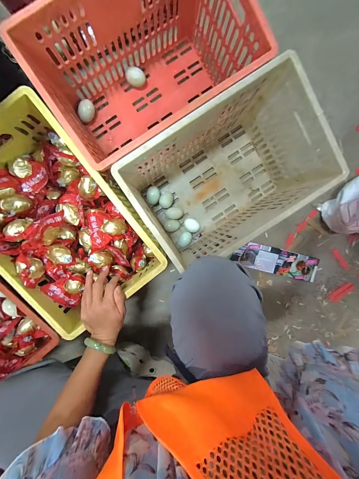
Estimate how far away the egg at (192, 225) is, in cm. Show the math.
Edges: (183, 225), (200, 225)
Physical span ≈ 5.8 cm
Span in the image = 200 - 183 = 17 px
Focal length ≈ 170 px
Depth = focal length * physical span / span in the image = 170 * 5.8 / 17 = 58.0 cm
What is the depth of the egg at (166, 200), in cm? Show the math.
Edges: (166, 191), (166, 209)
Physical span ≈ 6.0 cm
Span in the image = 209 - 191 = 18 px
Depth = focal length * physical span / span in the image = 170 * 6.0 / 18 = 56.7 cm
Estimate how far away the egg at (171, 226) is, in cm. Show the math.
Edges: (163, 226), (180, 226)
Physical span ≈ 5.9 cm
Span in the image = 180 - 163 = 17 px
Depth = focal length * physical span / span in the image = 170 * 5.9 / 17 = 59.0 cm
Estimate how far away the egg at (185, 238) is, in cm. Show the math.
Edges: (184, 231), (184, 248)
Physical span ≈ 5.8 cm
Span in the image = 248 - 231 = 17 px
Depth = focal length * physical span / span in the image = 170 * 5.8 / 17 = 58.0 cm
